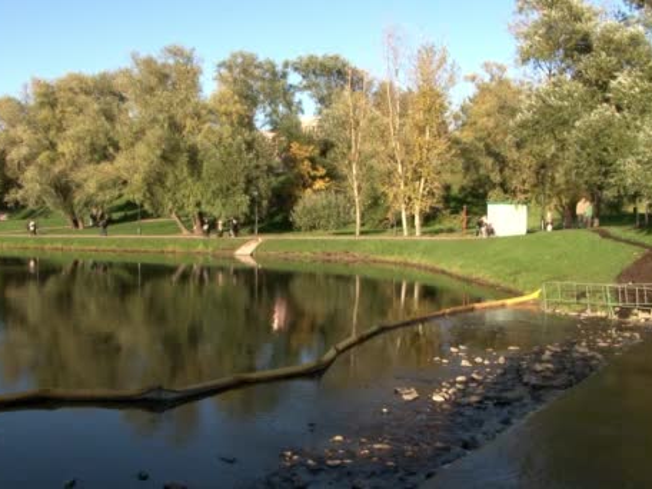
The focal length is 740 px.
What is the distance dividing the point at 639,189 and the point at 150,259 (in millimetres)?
39417

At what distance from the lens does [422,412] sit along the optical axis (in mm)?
17395

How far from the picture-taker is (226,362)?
2353 centimetres

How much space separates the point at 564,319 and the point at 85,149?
56.8m

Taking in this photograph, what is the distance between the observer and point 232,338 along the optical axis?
90.7ft

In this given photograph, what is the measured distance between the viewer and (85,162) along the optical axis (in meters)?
74.5

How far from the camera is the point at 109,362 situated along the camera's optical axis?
23643mm

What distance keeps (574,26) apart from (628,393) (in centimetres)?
3351

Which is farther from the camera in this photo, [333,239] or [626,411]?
[333,239]

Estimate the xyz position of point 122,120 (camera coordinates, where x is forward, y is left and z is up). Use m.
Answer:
(70.46, 19.46, 11.81)

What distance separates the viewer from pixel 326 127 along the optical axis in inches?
3088

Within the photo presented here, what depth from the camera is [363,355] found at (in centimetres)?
2389

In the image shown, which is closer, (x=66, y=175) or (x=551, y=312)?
(x=551, y=312)

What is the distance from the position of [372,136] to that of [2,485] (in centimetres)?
5337

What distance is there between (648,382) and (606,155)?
25.7 m

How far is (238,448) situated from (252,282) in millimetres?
29990

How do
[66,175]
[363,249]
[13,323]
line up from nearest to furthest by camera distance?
[13,323], [363,249], [66,175]

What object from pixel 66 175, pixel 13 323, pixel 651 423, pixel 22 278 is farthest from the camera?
pixel 66 175

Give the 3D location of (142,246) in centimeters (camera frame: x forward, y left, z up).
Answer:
(6840, 1704, -20)

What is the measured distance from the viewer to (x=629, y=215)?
61.5 metres

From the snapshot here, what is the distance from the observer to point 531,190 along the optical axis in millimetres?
53029

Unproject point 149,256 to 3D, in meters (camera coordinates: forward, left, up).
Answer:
(64.47, 15.43, -1.06)

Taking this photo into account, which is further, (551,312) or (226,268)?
(226,268)
